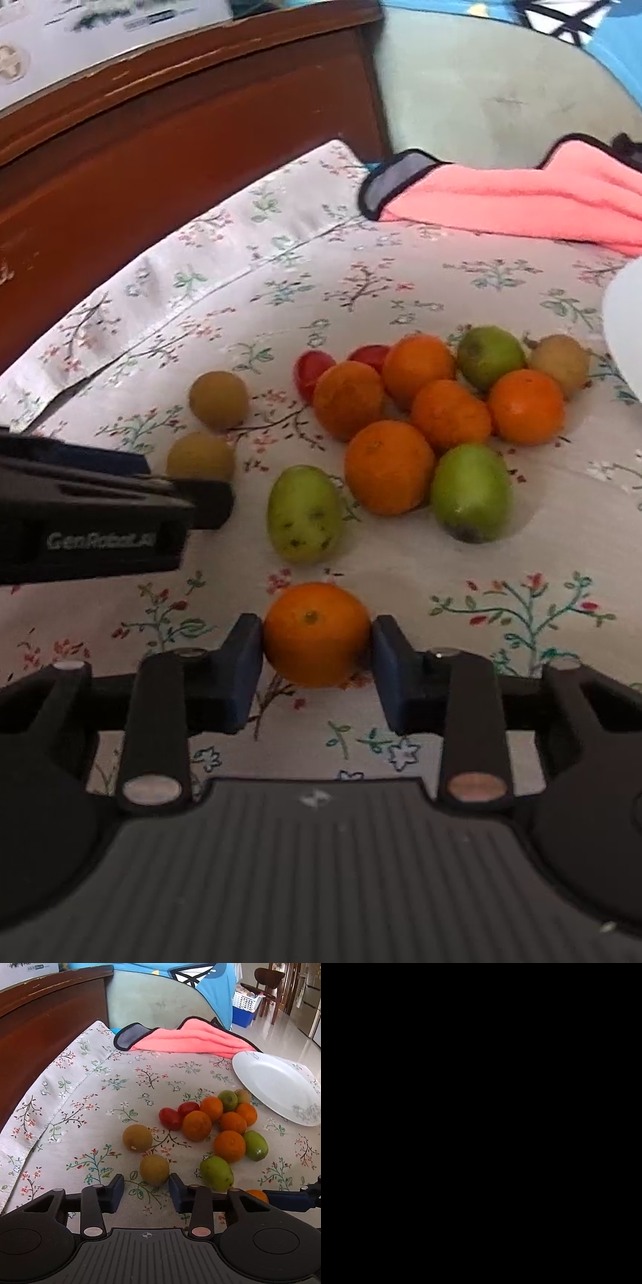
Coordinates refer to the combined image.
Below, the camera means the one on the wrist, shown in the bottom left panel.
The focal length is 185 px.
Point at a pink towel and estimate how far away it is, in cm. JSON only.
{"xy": [197, 1040], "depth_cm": 32.1}
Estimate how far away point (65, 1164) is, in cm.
18.0
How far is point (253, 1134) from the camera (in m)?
0.173
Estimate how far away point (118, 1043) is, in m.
0.341
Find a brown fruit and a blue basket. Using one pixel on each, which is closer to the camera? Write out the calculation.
Brown fruit: pixel (154, 1169), depth ≈ 15.4 cm
Blue basket: pixel (243, 1015), depth ≈ 128.3 cm
Depths: 15.4 < 128.3
Answer: brown fruit
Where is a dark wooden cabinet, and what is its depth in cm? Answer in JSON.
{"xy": [12, 1049], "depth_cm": 17.0}
